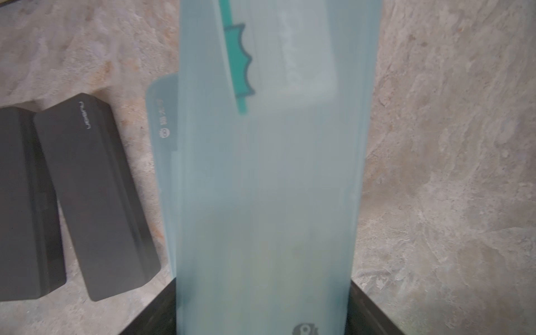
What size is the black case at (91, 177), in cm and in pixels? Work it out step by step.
Physical size: about 19.9 cm
Edge pixels: (67, 99), (127, 290)
Apparent size = sqrt((127 - 67)^2 + (290 - 99)^2) = 200 px
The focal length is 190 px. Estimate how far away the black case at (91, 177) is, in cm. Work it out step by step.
Distance = focal length * physical size / apparent size = 190 * 19.9 / 200 = 18.9 cm
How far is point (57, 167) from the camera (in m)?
0.204
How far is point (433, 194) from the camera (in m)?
0.190
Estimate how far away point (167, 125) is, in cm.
21.1
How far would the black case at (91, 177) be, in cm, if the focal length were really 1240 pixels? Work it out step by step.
Distance = focal length * physical size / apparent size = 1240 * 19.9 / 200 = 123.4 cm
